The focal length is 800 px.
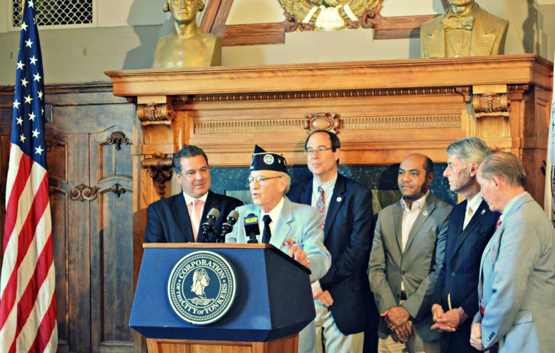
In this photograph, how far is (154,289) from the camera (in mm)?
3174

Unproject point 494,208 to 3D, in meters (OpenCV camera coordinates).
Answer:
(1.01, 0.15, 3.76)

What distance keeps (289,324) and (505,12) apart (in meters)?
3.02

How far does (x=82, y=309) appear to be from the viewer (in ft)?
19.3

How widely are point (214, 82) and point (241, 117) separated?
12.5 inches

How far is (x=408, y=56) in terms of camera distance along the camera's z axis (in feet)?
17.8

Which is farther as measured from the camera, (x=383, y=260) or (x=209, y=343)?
(x=383, y=260)

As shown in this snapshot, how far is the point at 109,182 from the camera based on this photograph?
585cm

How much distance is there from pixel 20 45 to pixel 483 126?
10.2ft

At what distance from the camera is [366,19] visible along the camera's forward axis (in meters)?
5.48

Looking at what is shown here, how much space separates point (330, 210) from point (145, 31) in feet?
7.27

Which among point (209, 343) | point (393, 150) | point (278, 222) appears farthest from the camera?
point (393, 150)

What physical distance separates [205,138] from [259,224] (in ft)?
4.64

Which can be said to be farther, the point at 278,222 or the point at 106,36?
the point at 106,36

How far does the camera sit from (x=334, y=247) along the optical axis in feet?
15.5

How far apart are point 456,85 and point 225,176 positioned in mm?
1637

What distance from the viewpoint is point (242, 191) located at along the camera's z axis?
546 centimetres

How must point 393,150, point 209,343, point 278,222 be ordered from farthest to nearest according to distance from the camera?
point 393,150
point 278,222
point 209,343

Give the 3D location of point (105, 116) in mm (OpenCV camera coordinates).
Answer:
(-1254, -439, 5863)

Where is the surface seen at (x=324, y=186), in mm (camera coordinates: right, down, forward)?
(283, 57, 4844)

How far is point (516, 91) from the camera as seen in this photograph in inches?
194

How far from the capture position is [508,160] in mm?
3705
